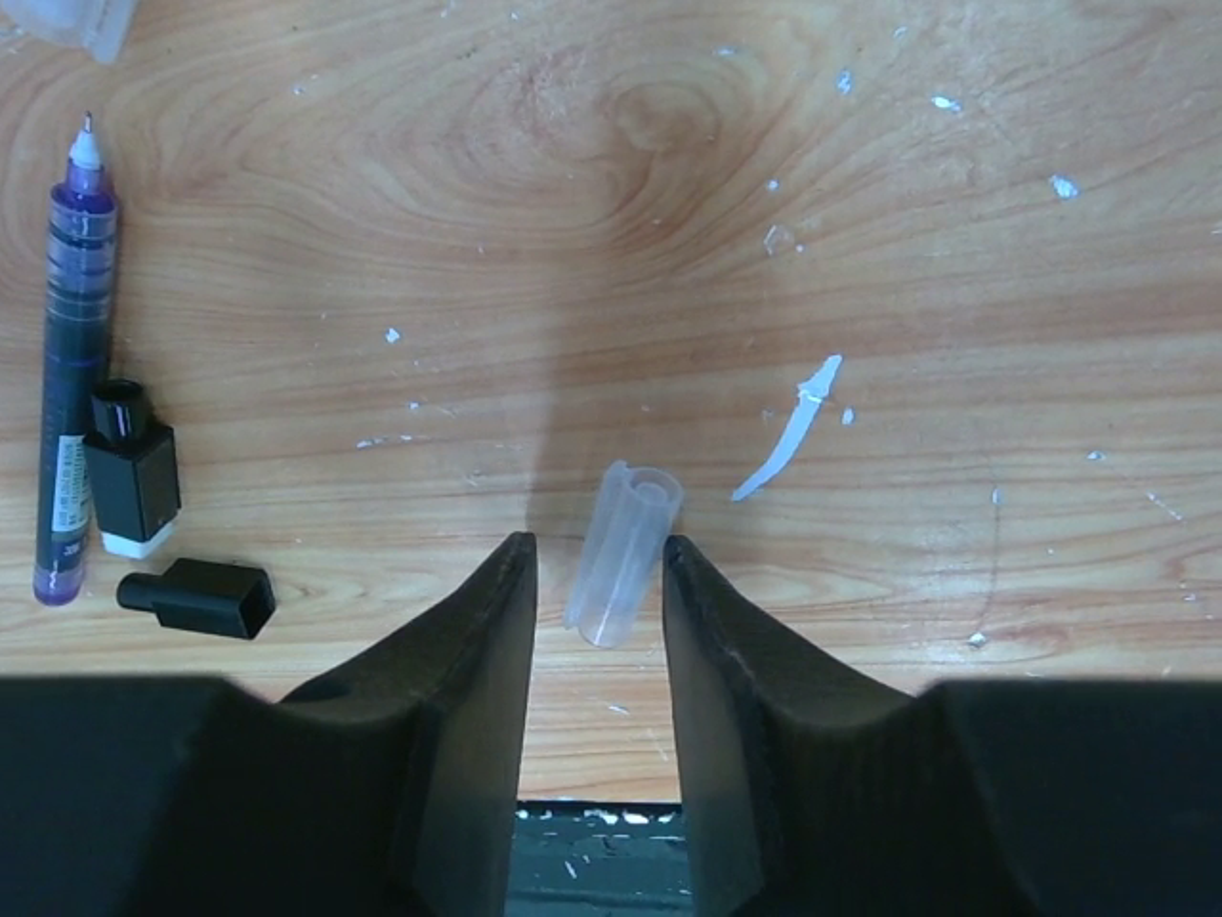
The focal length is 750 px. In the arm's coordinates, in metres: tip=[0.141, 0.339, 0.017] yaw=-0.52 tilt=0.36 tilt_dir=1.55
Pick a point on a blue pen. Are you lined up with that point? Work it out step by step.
Blue pen: pixel (83, 228)
Where the gripper would land: (577, 538)
Error right in the picture ≈ -0.084 m
Error up in the picture ≈ 0.062 m
Picture right, in the arm's axes = (cos(yaw), sin(yaw)) = (cos(-0.52), sin(-0.52)) = (0.868, -0.497)
Picture up, in the arm's axes = (-sin(yaw), cos(yaw)) = (0.497, 0.868)
Move = error right · picture right + error up · picture up = -0.084 · (0.868, -0.497) + 0.062 · (0.497, 0.868) = (-0.042, 0.096) m
Goal = tip + move = (0.141, 0.339) + (-0.042, 0.096) = (0.099, 0.435) m
Distance to move = √((-0.042)² + 0.096²) = 0.105 m
Lined up (within 0.02 m)? 0.105 ≥ 0.02, so no
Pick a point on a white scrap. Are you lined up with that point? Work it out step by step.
White scrap: pixel (816, 386)
Where the gripper would land: (577, 538)
Error right in the picture ≈ 0.041 m
Error up in the picture ≈ 0.039 m
Picture right, in the arm's axes = (cos(yaw), sin(yaw)) = (cos(-0.52), sin(-0.52)) = (0.868, -0.497)
Picture up, in the arm's axes = (-sin(yaw), cos(yaw)) = (0.497, 0.868)
Move = error right · picture right + error up · picture up = 0.041 · (0.868, -0.497) + 0.039 · (0.497, 0.868) = (0.055, 0.013) m
Goal = tip + move = (0.141, 0.339) + (0.055, 0.013) = (0.196, 0.352) m
Distance to move = √(0.055² + 0.013²) = 0.057 m
Lined up (within 0.02 m)? 0.057 ≥ 0.02, so no
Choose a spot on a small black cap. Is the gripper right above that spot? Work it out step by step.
Small black cap: pixel (201, 597)
Where the gripper would land: (577, 538)
Error right in the picture ≈ -0.086 m
Error up in the picture ≈ -0.021 m
Picture right, in the arm's axes = (cos(yaw), sin(yaw)) = (cos(-0.52), sin(-0.52)) = (0.868, -0.497)
Picture up, in the arm's axes = (-sin(yaw), cos(yaw)) = (0.497, 0.868)
Move = error right · picture right + error up · picture up = -0.086 · (0.868, -0.497) + (-0.021) · (0.497, 0.868) = (-0.085, 0.025) m
Goal = tip + move = (0.141, 0.339) + (-0.085, 0.025) = (0.056, 0.364) m
Distance to move = √((-0.085)² + 0.025²) = 0.089 m
Lined up (within 0.02 m)? 0.089 ≥ 0.02, so no
